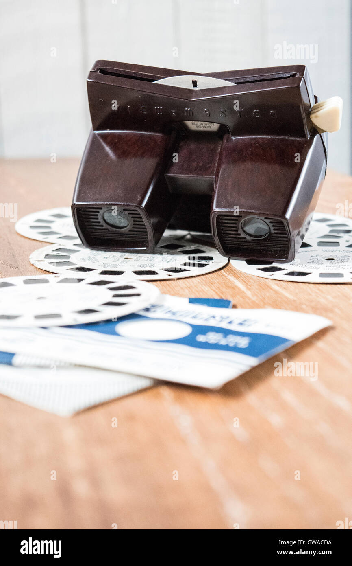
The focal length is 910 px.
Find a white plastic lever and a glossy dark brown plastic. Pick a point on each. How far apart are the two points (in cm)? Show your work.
White plastic lever: at (327, 114), depth: about 42.1 cm
Glossy dark brown plastic: at (201, 162), depth: about 44.1 cm
Offset in the image plane: about 6.1 cm
Depth offset = 44.1 - 42.1 = 2.0 cm
Total distance = sqrt(offset in the image plane^2 + depth offset^2) = sqrt(6.1^2 + 2.0^2) = 6.4 cm
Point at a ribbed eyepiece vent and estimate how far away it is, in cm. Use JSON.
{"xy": [253, 244], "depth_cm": 43.6}
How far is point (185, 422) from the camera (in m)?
0.29
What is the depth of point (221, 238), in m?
0.44
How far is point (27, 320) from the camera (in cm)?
33.6
